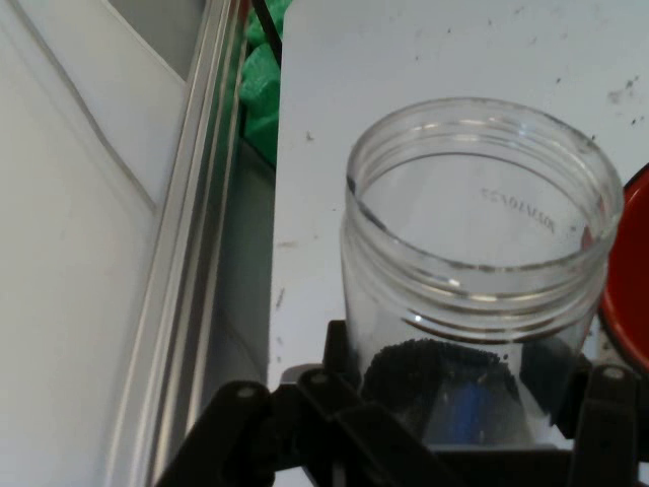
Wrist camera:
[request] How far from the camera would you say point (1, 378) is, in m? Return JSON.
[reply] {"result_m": 0.510}
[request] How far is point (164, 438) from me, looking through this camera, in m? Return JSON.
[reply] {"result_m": 0.516}
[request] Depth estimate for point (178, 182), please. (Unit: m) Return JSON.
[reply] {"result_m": 0.724}
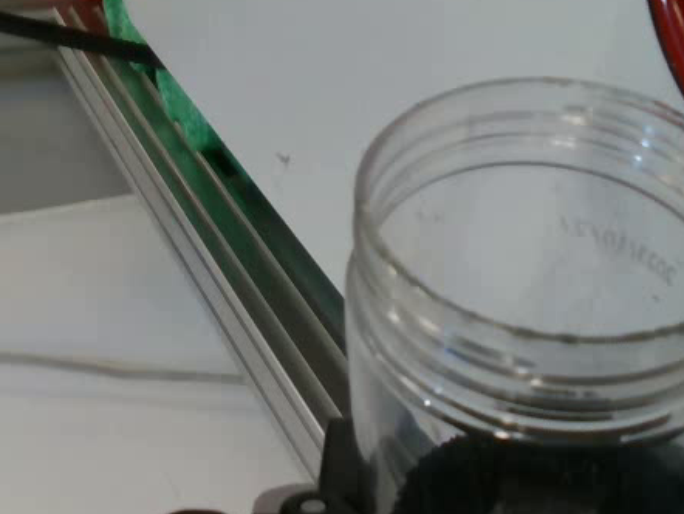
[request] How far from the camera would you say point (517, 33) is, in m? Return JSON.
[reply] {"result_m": 0.361}
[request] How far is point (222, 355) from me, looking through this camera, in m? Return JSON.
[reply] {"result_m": 0.754}
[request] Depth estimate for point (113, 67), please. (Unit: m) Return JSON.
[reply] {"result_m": 0.953}
